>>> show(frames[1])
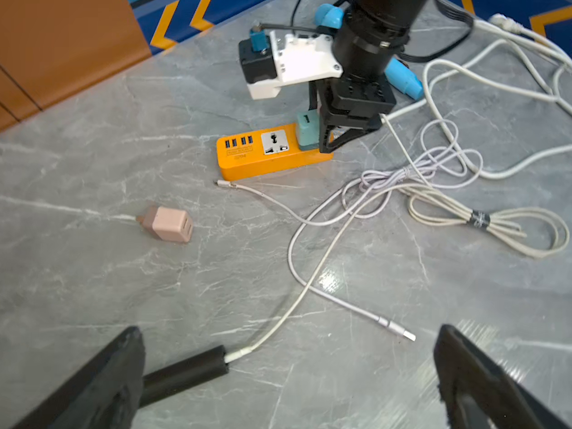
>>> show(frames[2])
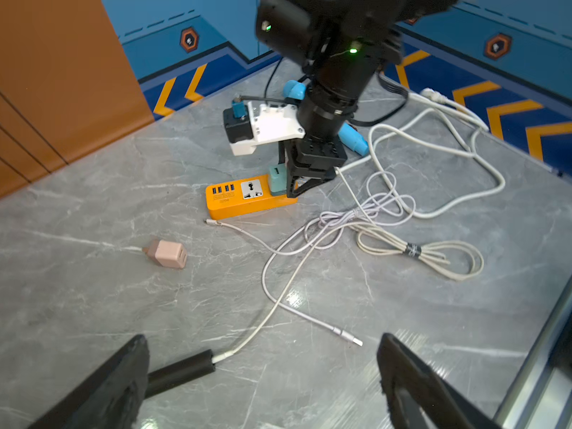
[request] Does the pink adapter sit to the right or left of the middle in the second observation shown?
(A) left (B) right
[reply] A
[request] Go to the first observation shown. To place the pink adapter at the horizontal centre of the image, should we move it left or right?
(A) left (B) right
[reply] B
